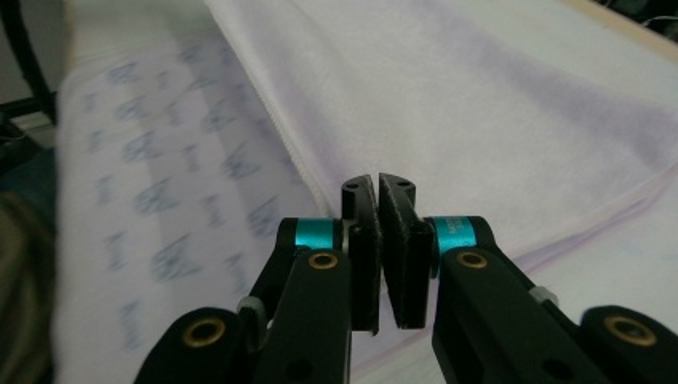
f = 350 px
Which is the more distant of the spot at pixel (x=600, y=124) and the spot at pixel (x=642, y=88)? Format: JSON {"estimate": "spot at pixel (x=642, y=88)"}
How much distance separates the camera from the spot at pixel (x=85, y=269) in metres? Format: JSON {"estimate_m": 0.207}
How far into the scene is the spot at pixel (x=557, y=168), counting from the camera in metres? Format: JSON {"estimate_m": 0.235}
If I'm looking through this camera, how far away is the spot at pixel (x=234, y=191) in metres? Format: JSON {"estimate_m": 0.237}
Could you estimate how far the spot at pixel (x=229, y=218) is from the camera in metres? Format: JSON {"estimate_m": 0.225}
